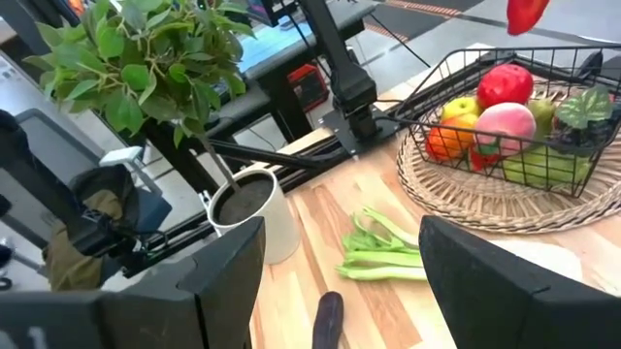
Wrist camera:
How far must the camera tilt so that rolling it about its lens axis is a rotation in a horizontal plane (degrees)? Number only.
53
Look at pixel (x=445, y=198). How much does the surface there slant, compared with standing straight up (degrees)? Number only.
87
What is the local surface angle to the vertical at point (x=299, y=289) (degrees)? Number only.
90
